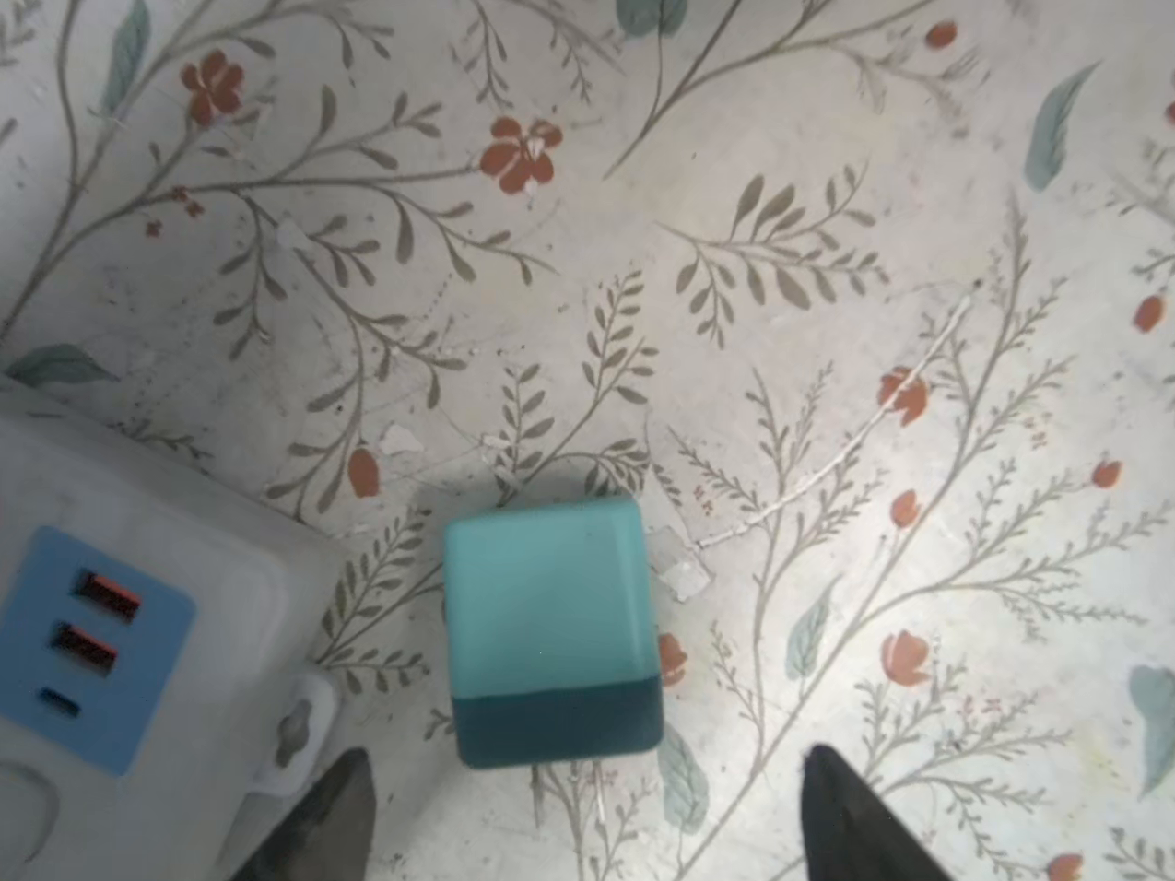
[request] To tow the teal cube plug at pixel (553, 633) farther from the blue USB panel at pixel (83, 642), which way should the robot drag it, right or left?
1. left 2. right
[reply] 2
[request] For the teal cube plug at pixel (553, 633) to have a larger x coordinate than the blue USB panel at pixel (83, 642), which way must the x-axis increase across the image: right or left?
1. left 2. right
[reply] 2
